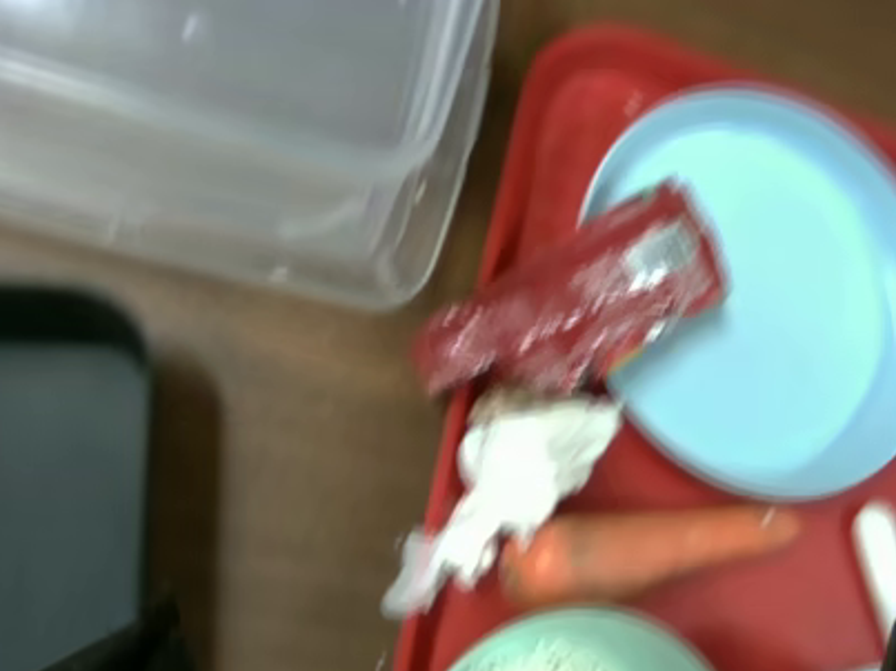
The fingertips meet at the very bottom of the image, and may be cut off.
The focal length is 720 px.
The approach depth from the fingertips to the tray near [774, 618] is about 16.6 cm.
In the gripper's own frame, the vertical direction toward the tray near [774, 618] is down.
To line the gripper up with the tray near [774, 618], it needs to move 10.3 cm right.
